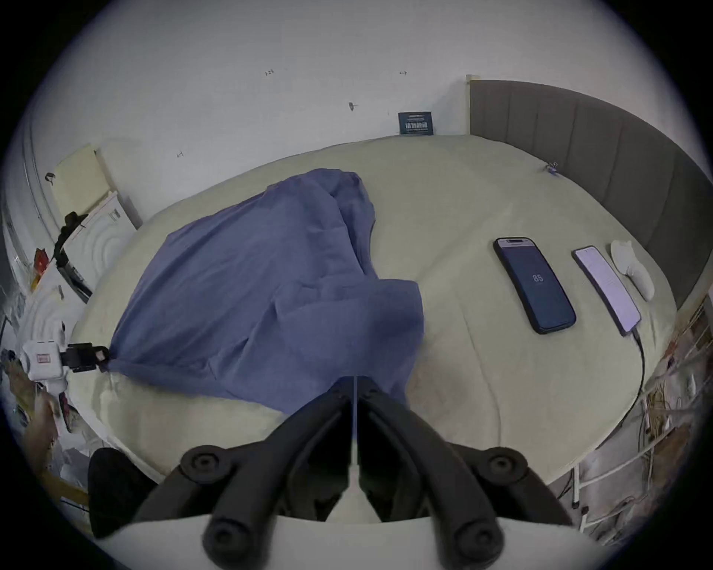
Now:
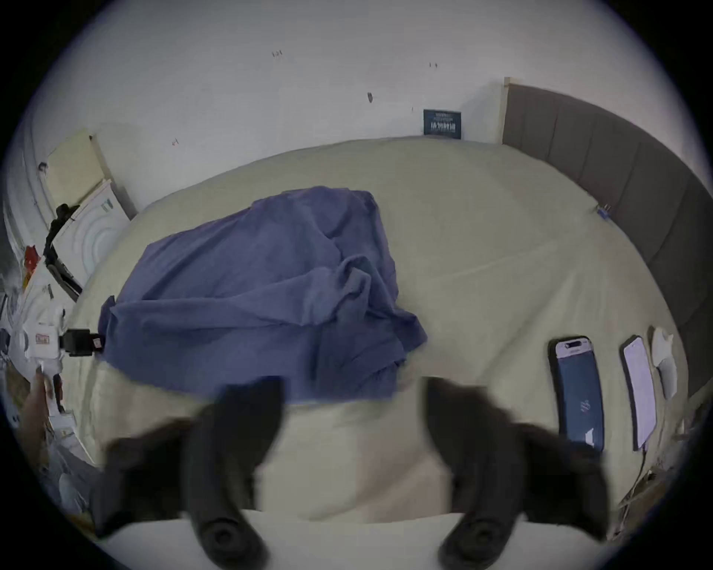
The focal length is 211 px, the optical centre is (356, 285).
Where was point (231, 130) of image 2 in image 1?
[232, 141]
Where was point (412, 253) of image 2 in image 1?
[386, 201]
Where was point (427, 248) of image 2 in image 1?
[396, 198]
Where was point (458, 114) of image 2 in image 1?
[429, 113]
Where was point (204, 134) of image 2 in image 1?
[207, 146]
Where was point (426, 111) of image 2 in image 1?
[400, 114]
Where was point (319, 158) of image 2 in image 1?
[312, 159]
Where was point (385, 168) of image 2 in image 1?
[366, 159]
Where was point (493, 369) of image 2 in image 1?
[448, 252]
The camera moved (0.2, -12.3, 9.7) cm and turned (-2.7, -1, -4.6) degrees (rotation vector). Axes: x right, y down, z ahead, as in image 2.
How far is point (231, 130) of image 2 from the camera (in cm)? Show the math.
In image 1: (232, 141)
Lens distortion: too large to triangulate
Depth ≈ 67.5 cm
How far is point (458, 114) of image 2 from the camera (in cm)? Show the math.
In image 1: (429, 113)
Lens distortion: too large to triangulate
Depth ≈ 65.0 cm
